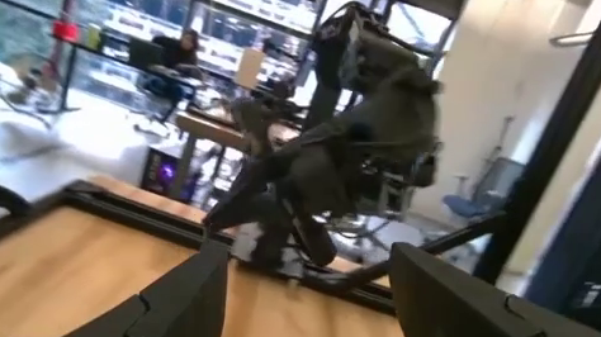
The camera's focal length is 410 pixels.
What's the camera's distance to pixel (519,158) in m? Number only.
4.05

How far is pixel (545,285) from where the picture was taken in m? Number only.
2.71

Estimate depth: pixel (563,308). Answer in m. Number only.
2.54

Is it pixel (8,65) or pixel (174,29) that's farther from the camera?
pixel (174,29)

